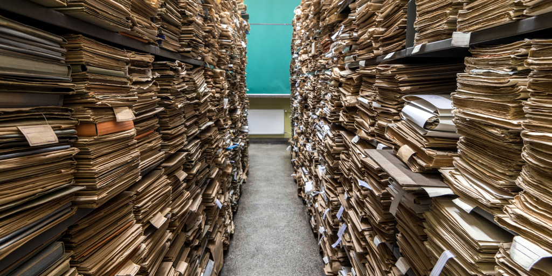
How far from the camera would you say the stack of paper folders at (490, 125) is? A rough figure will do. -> Around 32 inches
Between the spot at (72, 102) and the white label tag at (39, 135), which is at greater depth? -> The spot at (72, 102)
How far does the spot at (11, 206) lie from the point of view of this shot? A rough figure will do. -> Around 29 inches
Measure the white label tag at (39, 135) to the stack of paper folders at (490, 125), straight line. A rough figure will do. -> Around 44 inches
